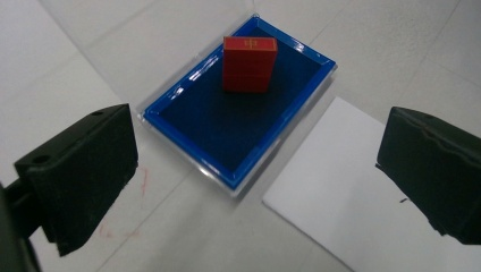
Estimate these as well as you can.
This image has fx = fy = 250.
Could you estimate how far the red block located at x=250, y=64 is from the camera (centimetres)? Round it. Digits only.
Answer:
16
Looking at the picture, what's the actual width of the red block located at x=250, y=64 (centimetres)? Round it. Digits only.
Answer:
3
